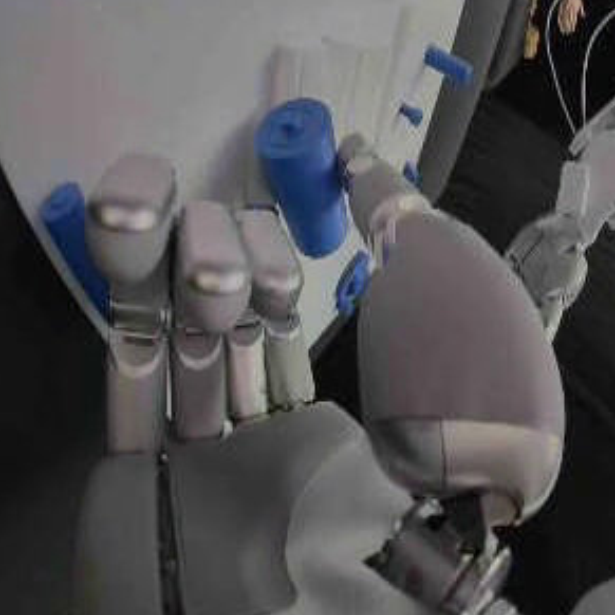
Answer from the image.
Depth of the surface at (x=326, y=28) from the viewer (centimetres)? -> Somewhere near 11.8 cm.
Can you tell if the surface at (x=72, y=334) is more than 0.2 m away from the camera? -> no
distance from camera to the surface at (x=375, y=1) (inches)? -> Around 5.1 in.
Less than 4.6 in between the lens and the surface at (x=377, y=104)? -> no
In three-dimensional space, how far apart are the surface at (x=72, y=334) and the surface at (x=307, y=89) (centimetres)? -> Just about 14.8 cm.
